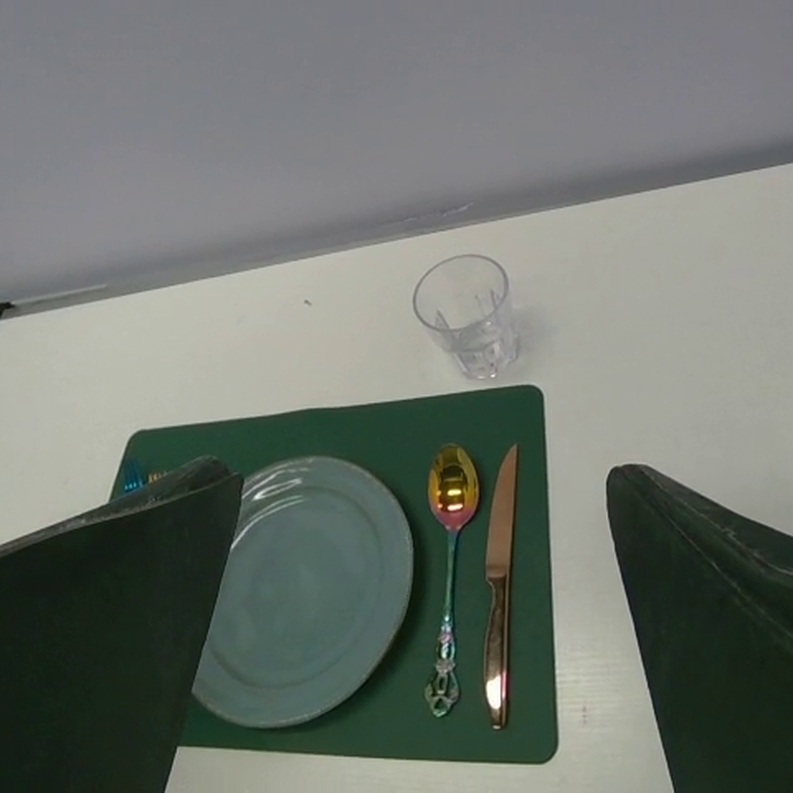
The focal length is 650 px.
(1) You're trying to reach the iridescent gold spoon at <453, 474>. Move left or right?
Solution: Going by the photo, right.
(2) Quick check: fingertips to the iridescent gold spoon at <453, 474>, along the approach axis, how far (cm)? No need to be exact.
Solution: About 21 cm along the axis.
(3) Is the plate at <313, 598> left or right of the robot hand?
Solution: For the plate at <313, 598>, it's left.
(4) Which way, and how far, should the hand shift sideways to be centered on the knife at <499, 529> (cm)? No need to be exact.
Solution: From here, 6 cm right.
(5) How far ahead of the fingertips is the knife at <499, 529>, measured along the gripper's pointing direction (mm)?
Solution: Close to 168 mm.
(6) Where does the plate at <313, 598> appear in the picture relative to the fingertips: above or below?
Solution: The plate at <313, 598> appears below the fingertips in the picture.
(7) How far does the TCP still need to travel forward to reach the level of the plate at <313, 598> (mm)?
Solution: About 130 mm, forward only.
